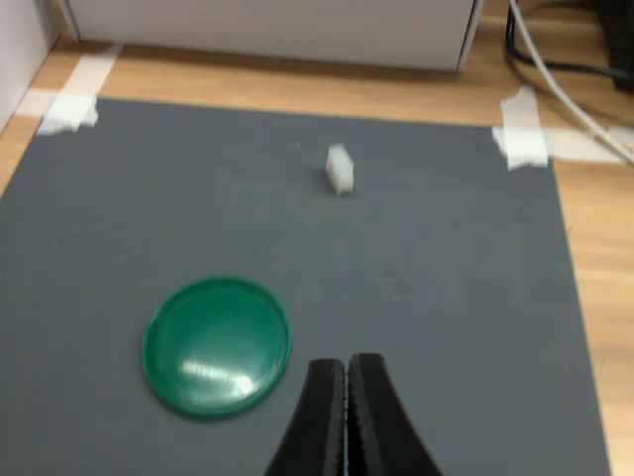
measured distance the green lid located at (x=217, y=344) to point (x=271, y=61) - 27.8 cm
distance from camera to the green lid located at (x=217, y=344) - 35.8 cm
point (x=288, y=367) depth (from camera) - 35.4 cm
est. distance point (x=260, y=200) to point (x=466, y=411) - 19.8 cm
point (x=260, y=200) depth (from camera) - 43.1 cm
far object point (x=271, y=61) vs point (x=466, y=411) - Point (x=271, y=61)
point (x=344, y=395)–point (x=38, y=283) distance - 30.1 cm
